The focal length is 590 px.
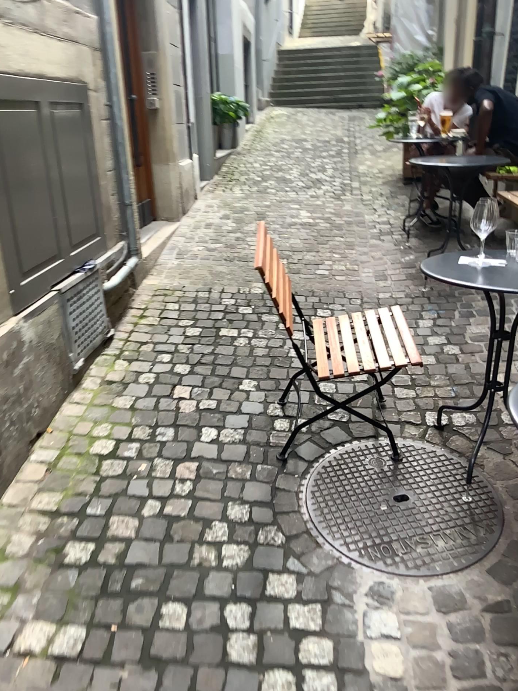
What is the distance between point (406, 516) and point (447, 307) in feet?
5.79

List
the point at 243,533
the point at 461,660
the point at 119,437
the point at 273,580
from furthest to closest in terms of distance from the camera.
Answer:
the point at 119,437 → the point at 243,533 → the point at 273,580 → the point at 461,660

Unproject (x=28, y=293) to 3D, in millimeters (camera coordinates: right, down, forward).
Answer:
(-932, -210, 2364)

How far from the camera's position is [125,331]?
3260 mm

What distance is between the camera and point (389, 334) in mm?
2250

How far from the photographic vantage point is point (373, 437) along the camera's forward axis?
243 centimetres

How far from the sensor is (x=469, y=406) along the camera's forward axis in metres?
2.55

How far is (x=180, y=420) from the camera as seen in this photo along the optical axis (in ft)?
8.35

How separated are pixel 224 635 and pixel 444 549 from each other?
0.76m

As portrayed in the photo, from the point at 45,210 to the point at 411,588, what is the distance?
2.05 metres

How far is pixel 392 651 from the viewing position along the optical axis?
1589 millimetres

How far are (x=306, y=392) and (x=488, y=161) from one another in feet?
8.32

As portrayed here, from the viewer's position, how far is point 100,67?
3.22m

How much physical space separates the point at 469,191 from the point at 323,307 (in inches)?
65.7

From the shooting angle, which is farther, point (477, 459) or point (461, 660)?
point (477, 459)

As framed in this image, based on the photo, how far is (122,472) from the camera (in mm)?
2238

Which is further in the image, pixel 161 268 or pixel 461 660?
pixel 161 268

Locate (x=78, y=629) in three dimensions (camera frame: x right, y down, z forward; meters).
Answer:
(-0.51, 0.79, 1.65)

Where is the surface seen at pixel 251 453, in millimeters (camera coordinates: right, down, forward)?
(-29, 433, 2361)

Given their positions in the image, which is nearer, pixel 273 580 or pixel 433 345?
pixel 273 580

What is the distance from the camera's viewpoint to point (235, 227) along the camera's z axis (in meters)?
4.87

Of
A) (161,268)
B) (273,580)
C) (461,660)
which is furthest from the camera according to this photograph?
(161,268)

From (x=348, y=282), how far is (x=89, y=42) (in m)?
2.10
